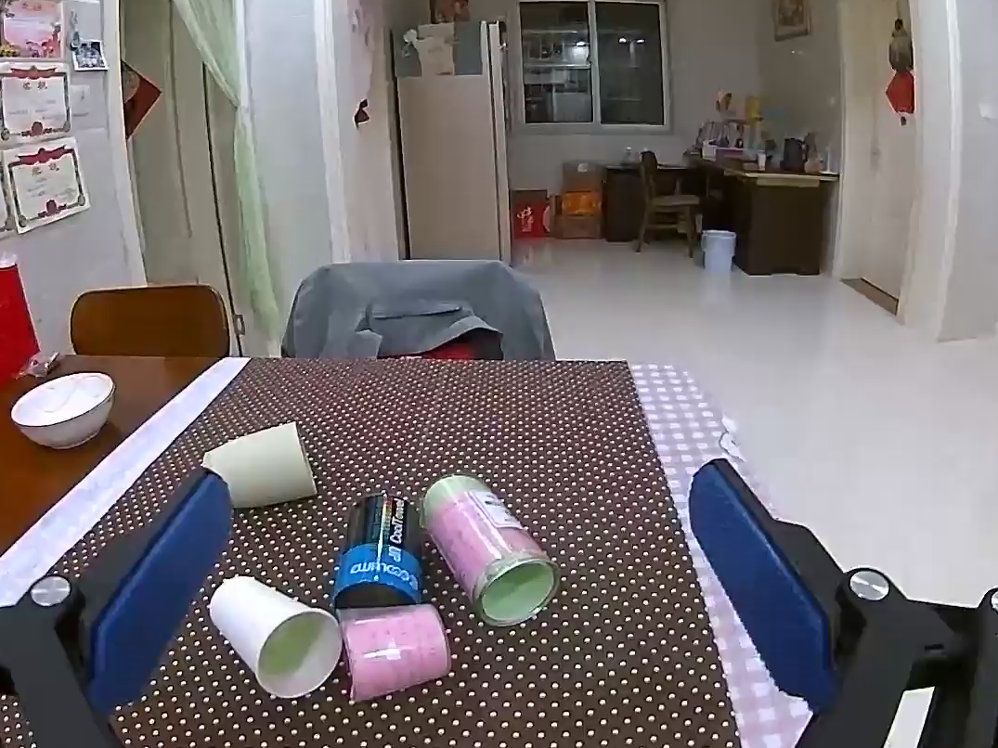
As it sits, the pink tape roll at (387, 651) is 5.9 cm tall.
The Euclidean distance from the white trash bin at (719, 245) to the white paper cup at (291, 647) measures 384.7 cm.
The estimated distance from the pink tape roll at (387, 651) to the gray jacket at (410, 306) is 82.1 cm.
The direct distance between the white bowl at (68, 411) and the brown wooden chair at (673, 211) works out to 444.4 cm.
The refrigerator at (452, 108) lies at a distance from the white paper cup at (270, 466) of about 356.6 cm.
